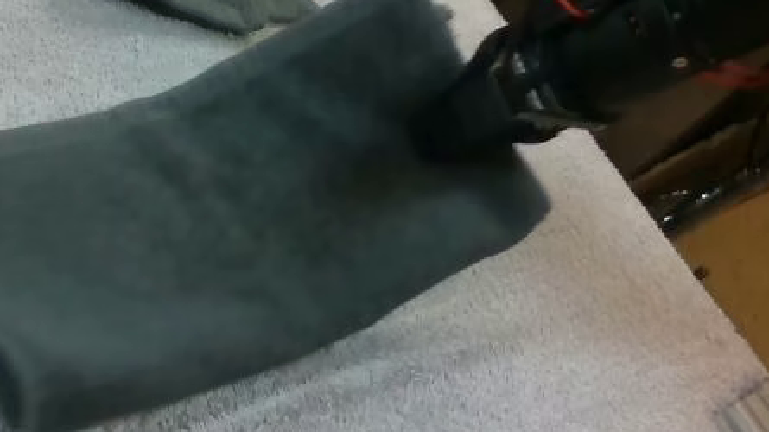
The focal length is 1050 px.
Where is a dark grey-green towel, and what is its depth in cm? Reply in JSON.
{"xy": [144, 253], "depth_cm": 47.1}
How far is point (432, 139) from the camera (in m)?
0.504
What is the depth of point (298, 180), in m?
0.516
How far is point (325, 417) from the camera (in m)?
0.480
